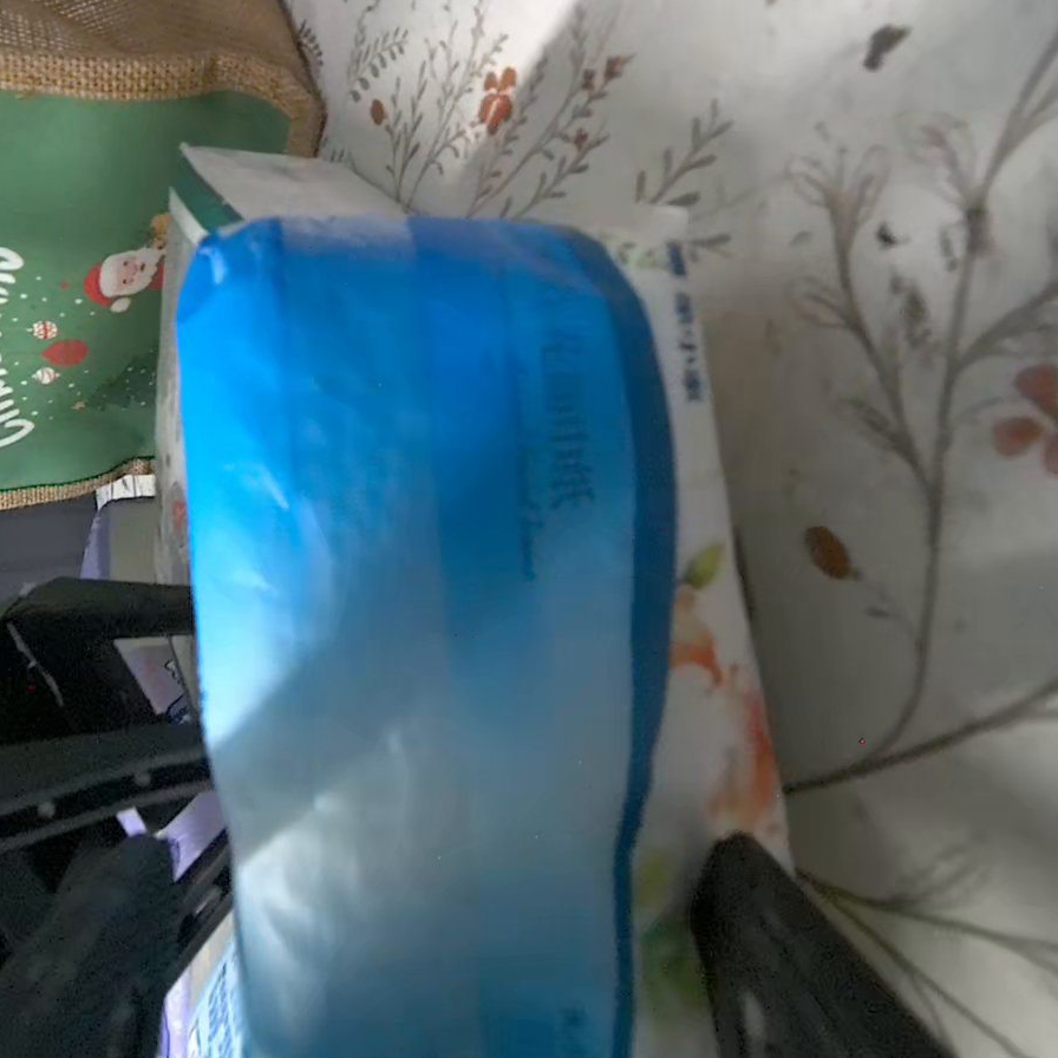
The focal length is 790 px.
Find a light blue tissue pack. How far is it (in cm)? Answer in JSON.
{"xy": [420, 374], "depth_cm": 7.9}
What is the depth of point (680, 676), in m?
0.09
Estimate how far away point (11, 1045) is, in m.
0.06
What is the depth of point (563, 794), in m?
0.08
